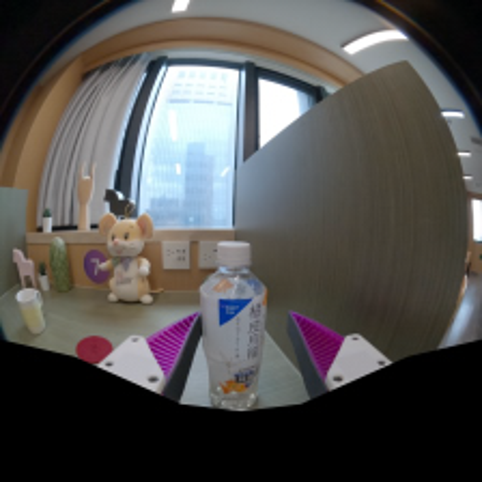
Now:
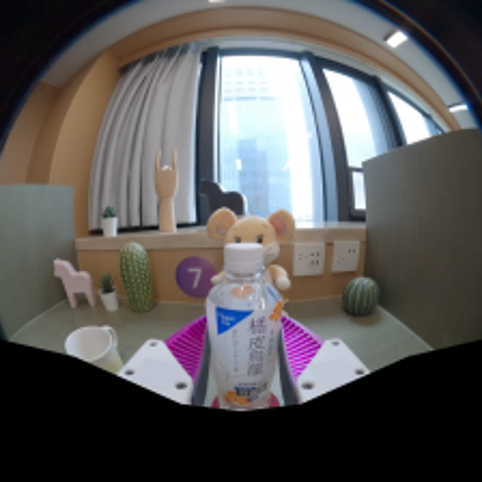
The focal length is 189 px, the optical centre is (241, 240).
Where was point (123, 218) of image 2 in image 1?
[59, 217]
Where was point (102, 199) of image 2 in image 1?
[46, 200]
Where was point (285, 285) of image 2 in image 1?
[145, 273]
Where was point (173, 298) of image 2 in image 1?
[83, 282]
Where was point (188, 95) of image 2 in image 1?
[121, 108]
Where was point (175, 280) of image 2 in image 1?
[83, 268]
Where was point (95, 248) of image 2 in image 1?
[38, 242]
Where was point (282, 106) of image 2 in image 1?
[207, 116]
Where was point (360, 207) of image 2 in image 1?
hidden
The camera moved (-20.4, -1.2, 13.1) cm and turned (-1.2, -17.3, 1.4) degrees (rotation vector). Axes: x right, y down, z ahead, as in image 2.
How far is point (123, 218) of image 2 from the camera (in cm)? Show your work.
Match in image 1: (59, 217)
Lens distortion: too large to triangulate
Estimated depth ≈ 72.5 cm
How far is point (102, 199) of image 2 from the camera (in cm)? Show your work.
Match in image 1: (46, 200)
Lens distortion: too large to triangulate
Estimated depth ≈ 68.4 cm
